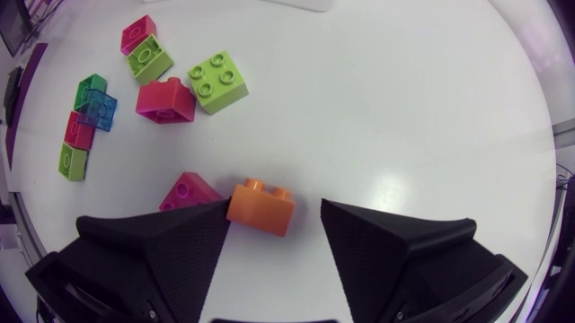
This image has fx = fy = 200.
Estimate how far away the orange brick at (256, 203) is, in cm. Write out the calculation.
Physical span ≈ 3.4 cm
Edge pixels: (231, 195), (291, 216)
Apparent span = sqrt((291 - 231)^2 + (216 - 195)^2) = 64 px
Depth = focal length * physical span / apparent span = 200 * 3.4 / 64 = 10.6 cm
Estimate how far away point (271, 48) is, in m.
0.14
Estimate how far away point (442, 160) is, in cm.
13.1
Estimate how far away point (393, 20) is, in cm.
15.0
